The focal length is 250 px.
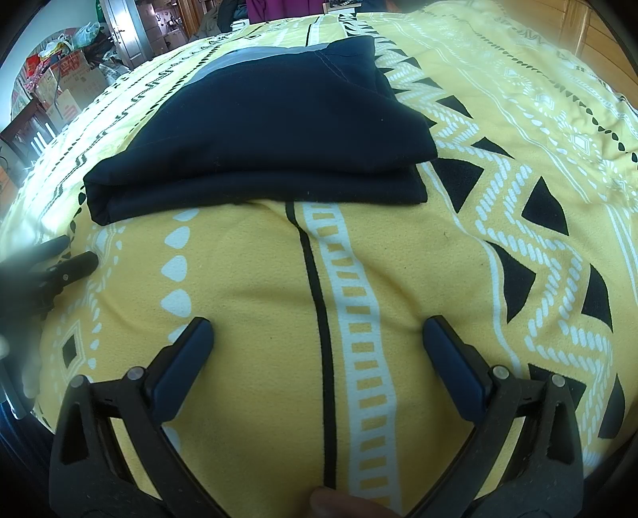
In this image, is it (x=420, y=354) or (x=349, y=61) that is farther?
(x=349, y=61)

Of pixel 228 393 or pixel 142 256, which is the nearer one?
pixel 228 393

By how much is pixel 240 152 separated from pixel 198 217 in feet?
0.144

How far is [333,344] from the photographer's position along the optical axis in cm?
8.9

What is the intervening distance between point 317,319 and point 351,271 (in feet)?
0.081

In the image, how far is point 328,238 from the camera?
0.365 feet

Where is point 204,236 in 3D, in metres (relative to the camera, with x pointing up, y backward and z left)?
(0.009, -0.119, 0.059)

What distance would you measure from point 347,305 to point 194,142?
0.128m

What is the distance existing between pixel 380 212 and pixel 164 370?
11.5cm

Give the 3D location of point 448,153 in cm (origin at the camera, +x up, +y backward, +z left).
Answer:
(6.7, -13.5, -8.8)

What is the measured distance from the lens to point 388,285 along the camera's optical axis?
0.323 ft

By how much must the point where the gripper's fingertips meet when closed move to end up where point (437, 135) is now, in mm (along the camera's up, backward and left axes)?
(126, -24, -91)

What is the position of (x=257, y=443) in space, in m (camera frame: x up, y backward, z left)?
(-0.073, -0.071, 0.023)

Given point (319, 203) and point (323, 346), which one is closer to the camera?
point (323, 346)

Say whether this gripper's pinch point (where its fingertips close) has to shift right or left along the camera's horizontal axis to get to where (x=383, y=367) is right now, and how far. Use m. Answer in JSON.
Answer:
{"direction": "right", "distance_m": 0.025}

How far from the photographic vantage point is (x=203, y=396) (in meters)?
0.081

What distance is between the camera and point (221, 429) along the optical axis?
0.073m

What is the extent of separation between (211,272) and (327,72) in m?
0.164

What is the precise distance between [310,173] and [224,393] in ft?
0.367

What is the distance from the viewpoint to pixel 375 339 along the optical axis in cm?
8.9

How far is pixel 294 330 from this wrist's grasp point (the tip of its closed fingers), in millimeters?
38

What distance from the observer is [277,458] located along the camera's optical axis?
68mm

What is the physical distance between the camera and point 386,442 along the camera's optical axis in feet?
0.226

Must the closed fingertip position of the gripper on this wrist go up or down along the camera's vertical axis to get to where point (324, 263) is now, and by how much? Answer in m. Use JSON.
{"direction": "up", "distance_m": 0.032}

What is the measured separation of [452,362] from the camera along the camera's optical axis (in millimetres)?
70

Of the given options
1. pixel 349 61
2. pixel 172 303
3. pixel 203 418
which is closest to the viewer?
pixel 203 418

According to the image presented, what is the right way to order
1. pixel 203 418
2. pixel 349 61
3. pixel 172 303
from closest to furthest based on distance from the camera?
pixel 203 418 → pixel 172 303 → pixel 349 61
